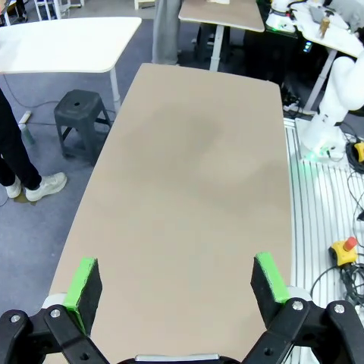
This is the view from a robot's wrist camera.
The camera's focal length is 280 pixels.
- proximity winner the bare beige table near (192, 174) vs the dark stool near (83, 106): bare beige table
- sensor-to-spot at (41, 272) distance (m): 1.46
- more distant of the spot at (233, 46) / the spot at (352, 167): spot at (233, 46)
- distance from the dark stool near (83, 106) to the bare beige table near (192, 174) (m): 1.12
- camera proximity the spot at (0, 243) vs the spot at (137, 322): spot at (137, 322)
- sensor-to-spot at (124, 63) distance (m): 2.63
